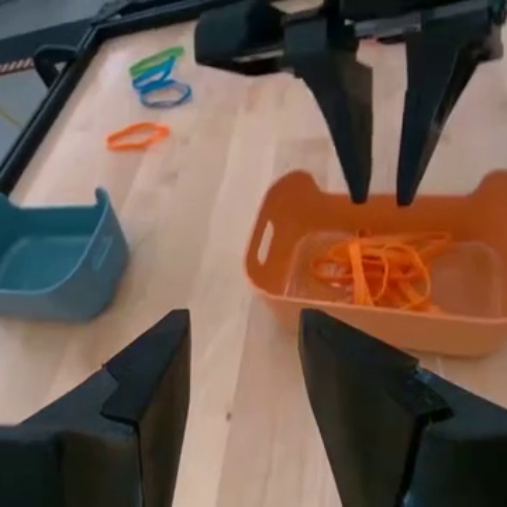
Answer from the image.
The gripper needs to line up with the dark teal basket @ (28, 261); what side-to-side move does that take?
a) 6.8 inches right
b) 6.8 inches left
-> b) 6.8 inches left
Along the approach direction, how far is the dark teal basket @ (28, 261) past the fingertips?
a) 5.0 inches
b) 7.7 inches
c) 11.8 inches
d) 3.3 inches
-> c) 11.8 inches
For alignment with the orange basket @ (492, 273), would you move the gripper left or right?
a) left
b) right
-> b) right
